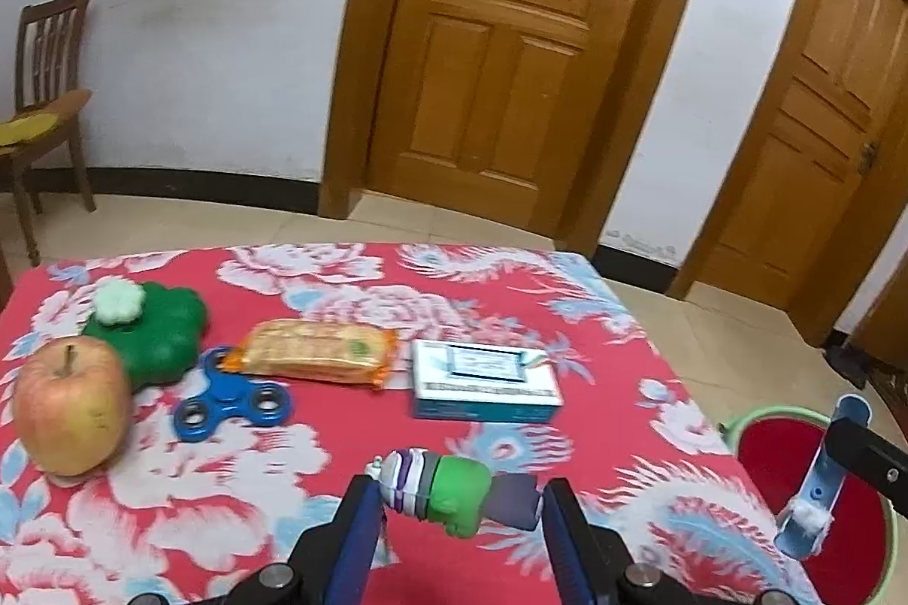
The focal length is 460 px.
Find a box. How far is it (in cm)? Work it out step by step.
Position in the image: (469, 382)
Edge pixels: (413, 378), (558, 386)
Size in pixels = √((558 - 413)² + (386 - 378)²) = 145 px
Physical size ≈ 9.1 cm
Distance = focal length · physical size / size in pixels = 460 · 9.1 / 145 = 28.9 cm
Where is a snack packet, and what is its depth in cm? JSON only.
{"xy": [281, 349], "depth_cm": 25.9}
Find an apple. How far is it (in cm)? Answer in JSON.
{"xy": [72, 403], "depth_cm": 15.5}
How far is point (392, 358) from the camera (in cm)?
28.0
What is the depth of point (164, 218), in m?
1.34
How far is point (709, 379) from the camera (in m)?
1.35
